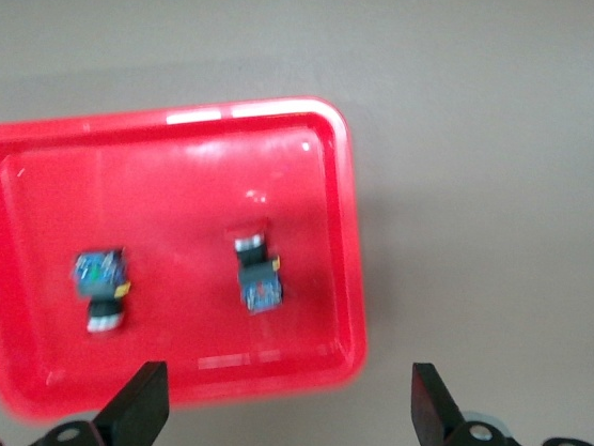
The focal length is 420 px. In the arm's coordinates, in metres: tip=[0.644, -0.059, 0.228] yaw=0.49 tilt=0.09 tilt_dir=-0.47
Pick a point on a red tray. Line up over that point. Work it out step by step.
Red tray: pixel (158, 184)
Where the gripper would land: (293, 241)
Error right in the image ≈ -0.122 m
Error up in the image ≈ 0.057 m
Image right, in the arm's axes = (cos(yaw), sin(yaw)) = (cos(0.49), sin(0.49)) = (0.882, 0.471)
Image up, in the arm's axes = (-sin(yaw), cos(yaw)) = (-0.471, 0.882)
Move = error right × image right + error up × image up = -0.122 × (0.882, 0.471) + 0.057 × (-0.471, 0.882) = (-0.134, -0.007) m
New position = tip + move = (0.644, -0.059) + (-0.134, -0.007) = (0.510, -0.066) m
Distance to move = √((-0.134)² + (-0.007)²) = 0.134 m
Lined up already (within 0.02 m)? 0.134 ≥ 0.02, so no
